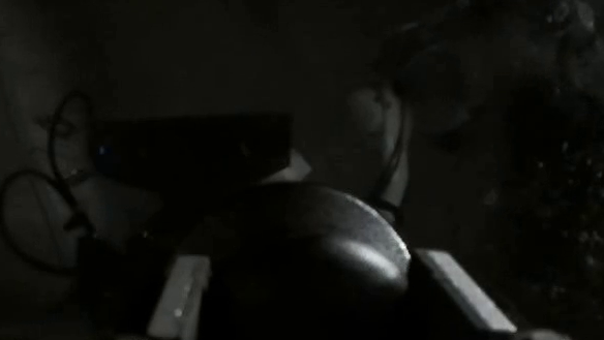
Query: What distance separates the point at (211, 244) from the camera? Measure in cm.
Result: Estimated at 16.3cm.
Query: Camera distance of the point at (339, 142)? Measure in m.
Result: Around 0.211m.
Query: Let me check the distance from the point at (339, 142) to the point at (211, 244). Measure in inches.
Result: Straight line: 2.4in.
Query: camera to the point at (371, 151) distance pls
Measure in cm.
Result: The point at (371, 151) sits about 21.3cm away.
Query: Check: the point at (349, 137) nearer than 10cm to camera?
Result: no
